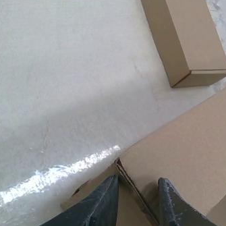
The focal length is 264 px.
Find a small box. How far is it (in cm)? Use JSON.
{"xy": [183, 32], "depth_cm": 39.7}
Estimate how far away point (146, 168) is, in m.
0.151
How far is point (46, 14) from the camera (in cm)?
34.6
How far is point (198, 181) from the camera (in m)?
0.161
